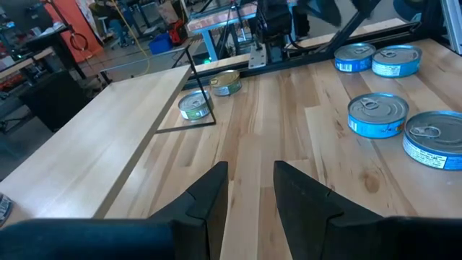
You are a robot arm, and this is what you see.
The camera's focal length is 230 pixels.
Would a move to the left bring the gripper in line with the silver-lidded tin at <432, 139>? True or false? false
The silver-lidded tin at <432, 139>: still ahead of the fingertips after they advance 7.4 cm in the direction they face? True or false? true
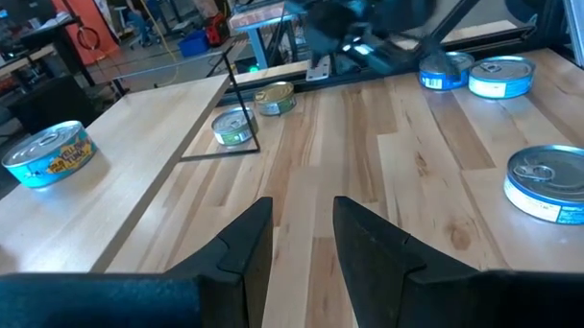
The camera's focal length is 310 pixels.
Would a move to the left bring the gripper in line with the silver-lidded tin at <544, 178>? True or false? false
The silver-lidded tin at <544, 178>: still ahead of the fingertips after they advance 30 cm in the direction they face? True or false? false
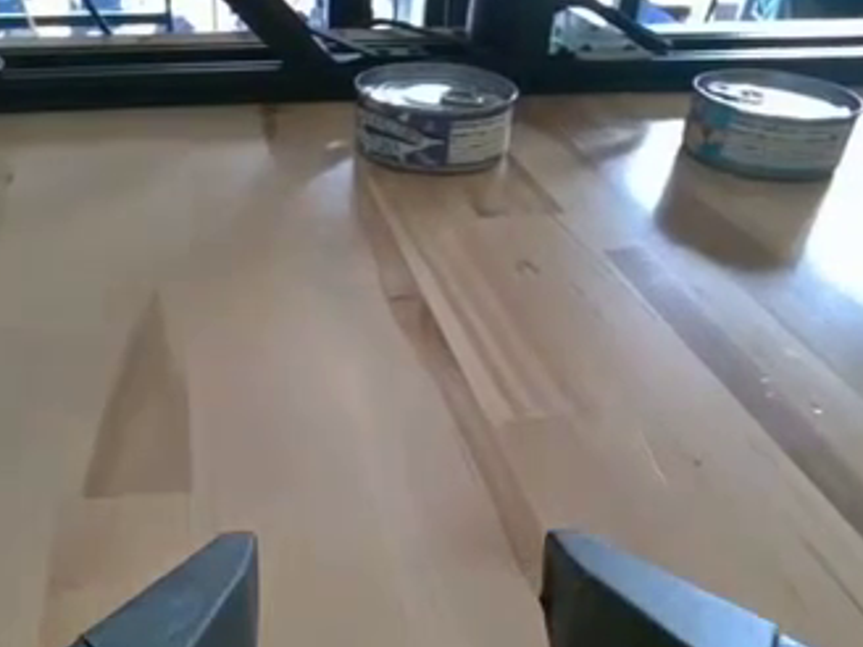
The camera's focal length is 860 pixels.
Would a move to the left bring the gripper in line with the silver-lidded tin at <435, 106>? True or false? false
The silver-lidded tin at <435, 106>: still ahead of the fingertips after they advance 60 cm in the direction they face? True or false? false
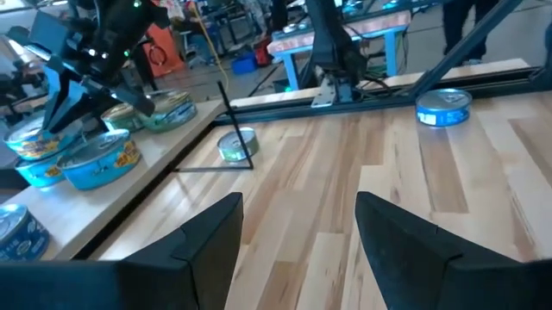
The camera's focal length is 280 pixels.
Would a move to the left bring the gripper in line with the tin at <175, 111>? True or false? true
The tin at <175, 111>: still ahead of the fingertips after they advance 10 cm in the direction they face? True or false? true
